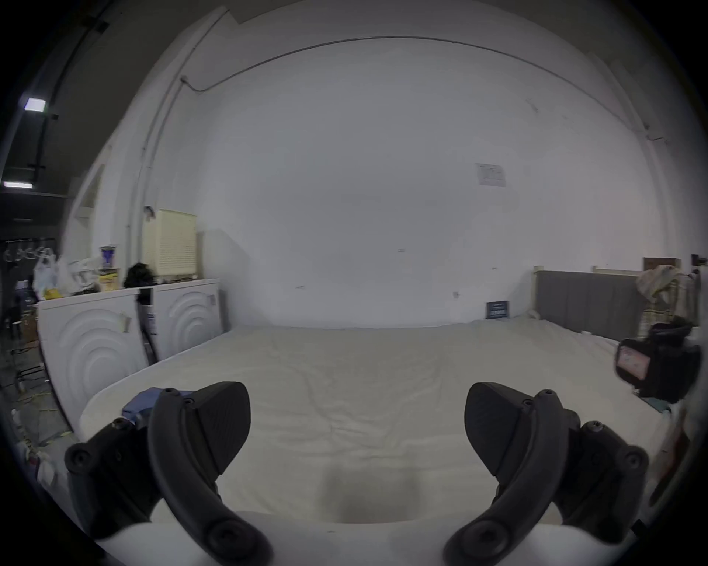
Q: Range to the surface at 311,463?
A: about 29.7 centimeters
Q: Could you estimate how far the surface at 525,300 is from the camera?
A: about 111.9 centimeters
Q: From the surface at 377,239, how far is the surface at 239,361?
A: about 97.5 centimeters
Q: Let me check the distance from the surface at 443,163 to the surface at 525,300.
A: about 106.3 centimeters
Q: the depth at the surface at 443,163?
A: about 113.5 centimeters
